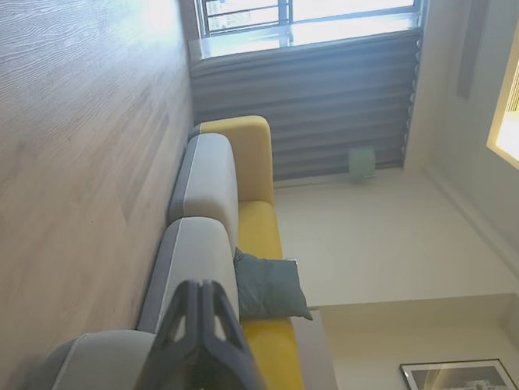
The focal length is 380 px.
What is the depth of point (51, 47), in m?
1.00
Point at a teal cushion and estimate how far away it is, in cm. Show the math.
Pixel: (269, 293)
Opposite edges: (272, 318), (273, 260)
Span in pixels = sqrt((273 - 272)**2 + (318 - 260)**2) = 58 px
Actual span ~ 34.0 cm
Depth = focal length * actual span / span in pixels = 380 * 34.0 / 58 = 222.8 cm
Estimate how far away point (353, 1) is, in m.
3.19
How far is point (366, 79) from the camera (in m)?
3.34
